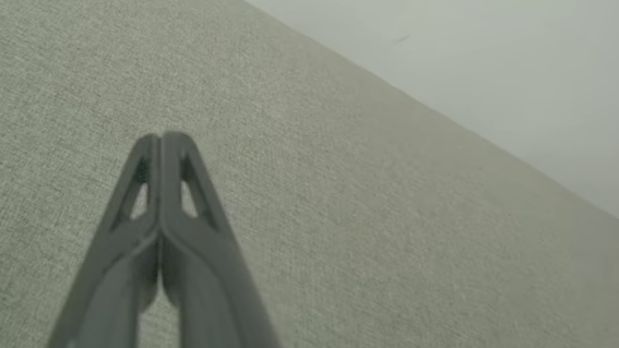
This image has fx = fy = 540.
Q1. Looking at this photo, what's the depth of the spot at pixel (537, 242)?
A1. The spot at pixel (537, 242) sits about 448 mm away.

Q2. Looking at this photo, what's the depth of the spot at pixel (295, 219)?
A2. The spot at pixel (295, 219) sits about 280 mm away.

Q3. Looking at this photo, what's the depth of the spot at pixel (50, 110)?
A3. The spot at pixel (50, 110) sits about 220 mm away.

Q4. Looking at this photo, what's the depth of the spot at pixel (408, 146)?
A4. The spot at pixel (408, 146) sits about 429 mm away.

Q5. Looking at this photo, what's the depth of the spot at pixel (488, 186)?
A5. The spot at pixel (488, 186) sits about 471 mm away.

